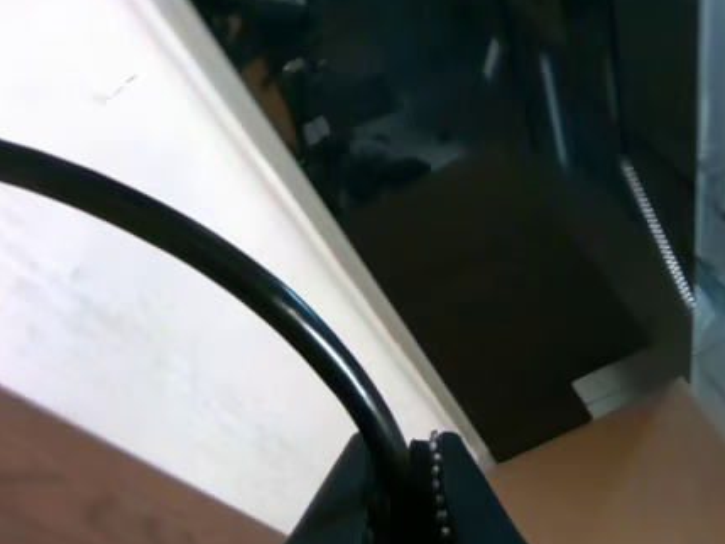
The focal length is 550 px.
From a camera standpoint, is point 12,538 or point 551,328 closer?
point 12,538

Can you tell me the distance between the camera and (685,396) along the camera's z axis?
3.008ft

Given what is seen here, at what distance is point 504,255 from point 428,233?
14.4 cm

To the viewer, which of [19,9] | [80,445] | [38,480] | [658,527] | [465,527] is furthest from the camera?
[658,527]

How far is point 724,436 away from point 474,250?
0.53 metres

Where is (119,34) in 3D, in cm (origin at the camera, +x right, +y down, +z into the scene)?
(-17.2, -16.9, 40.2)

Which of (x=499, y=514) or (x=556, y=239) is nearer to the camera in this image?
(x=499, y=514)

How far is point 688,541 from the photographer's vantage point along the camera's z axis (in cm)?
79.4

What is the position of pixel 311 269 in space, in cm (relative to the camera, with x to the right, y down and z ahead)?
(-5.2, -0.3, 58.9)

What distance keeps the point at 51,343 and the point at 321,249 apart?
283mm

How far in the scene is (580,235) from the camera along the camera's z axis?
86.0 centimetres

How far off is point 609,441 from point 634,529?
5.80 inches

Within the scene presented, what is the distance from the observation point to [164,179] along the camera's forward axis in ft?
1.57

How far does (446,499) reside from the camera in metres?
0.07

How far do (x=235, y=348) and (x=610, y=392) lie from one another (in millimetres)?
747

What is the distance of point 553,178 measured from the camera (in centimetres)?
79.3

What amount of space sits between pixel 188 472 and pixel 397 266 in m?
0.41

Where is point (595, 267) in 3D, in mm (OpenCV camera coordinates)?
(396, -7, 903)

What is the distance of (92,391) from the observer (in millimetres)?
628

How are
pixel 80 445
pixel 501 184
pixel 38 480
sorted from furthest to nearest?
pixel 501 184
pixel 80 445
pixel 38 480

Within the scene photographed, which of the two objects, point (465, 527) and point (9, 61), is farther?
point (9, 61)

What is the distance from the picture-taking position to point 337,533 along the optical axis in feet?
0.20

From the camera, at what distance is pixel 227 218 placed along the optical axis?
20.45 inches
